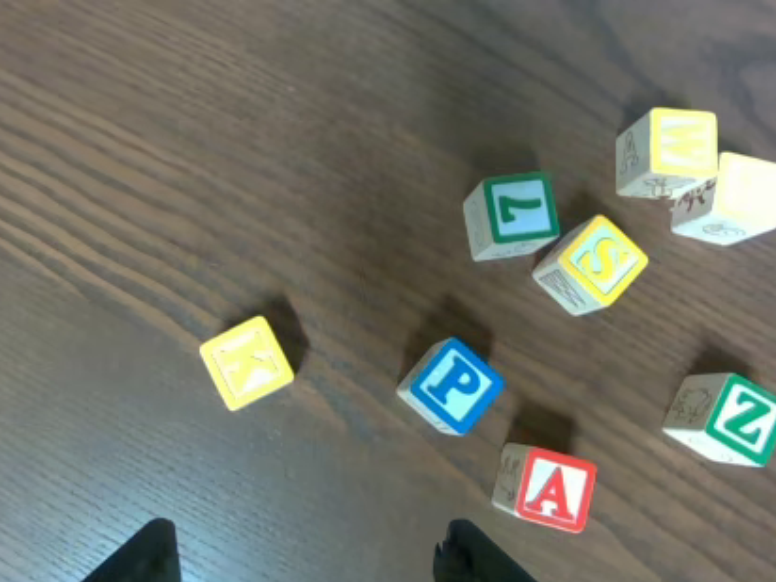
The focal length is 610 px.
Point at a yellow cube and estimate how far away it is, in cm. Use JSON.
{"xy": [251, 373], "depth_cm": 25.0}
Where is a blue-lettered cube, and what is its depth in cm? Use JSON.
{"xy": [511, 215], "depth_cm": 26.1}
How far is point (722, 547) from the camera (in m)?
0.278
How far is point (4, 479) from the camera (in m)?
0.272
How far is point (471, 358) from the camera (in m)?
0.254
